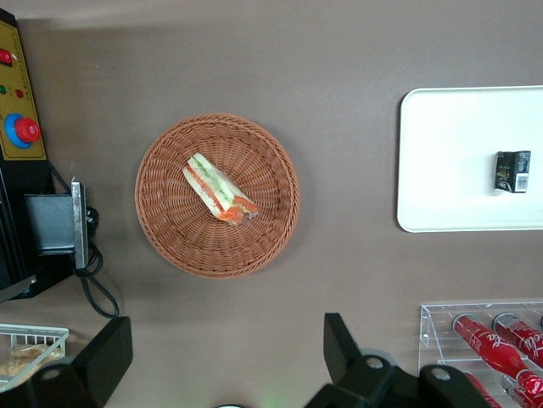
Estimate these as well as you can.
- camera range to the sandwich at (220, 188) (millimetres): 528
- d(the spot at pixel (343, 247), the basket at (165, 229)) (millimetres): 342
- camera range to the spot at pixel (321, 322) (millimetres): 673
